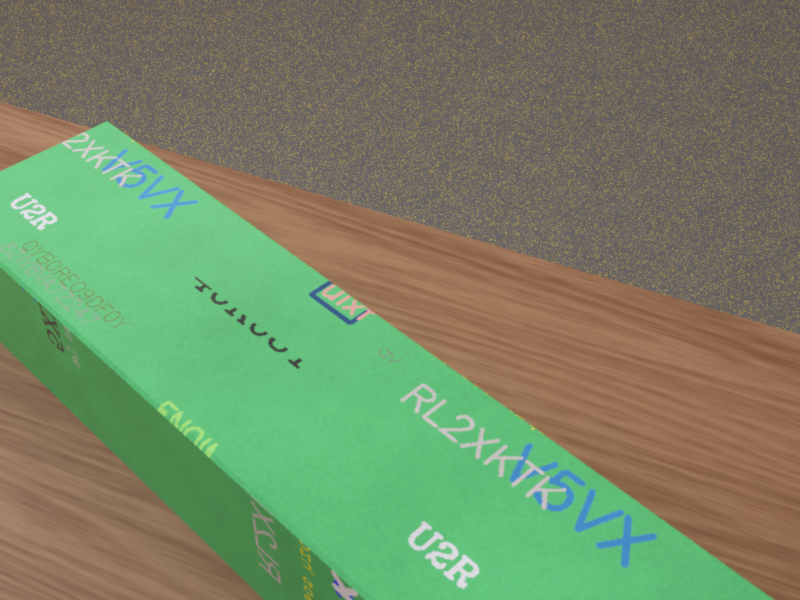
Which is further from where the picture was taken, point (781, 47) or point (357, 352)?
point (781, 47)

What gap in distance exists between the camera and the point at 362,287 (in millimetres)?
292

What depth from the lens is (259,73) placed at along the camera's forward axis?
1.875 metres

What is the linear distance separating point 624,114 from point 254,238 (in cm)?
162.1

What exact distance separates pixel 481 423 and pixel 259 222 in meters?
0.122

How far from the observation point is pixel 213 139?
173.6cm

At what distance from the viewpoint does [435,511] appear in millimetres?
197

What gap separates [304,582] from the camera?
0.202 metres

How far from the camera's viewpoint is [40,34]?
6.431 feet

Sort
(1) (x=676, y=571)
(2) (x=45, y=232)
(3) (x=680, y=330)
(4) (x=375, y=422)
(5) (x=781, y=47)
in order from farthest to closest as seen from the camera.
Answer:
(5) (x=781, y=47) → (3) (x=680, y=330) → (2) (x=45, y=232) → (4) (x=375, y=422) → (1) (x=676, y=571)

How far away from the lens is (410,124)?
177.1 cm

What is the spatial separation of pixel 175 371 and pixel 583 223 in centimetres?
141.4

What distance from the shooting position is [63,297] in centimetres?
23.5

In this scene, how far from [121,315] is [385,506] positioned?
0.073 metres

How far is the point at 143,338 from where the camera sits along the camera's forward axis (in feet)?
0.744

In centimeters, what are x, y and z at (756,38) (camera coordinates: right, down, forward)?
(62.8, -46.1, 197.4)

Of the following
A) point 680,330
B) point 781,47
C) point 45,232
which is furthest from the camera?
point 781,47

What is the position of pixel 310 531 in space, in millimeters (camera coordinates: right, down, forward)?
(-15, 40, 193)

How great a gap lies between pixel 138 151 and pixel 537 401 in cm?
11.4

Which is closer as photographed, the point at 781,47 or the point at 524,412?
the point at 524,412

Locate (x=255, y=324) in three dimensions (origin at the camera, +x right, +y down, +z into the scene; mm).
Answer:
(-30, 5, 230)

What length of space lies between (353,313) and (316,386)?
22mm
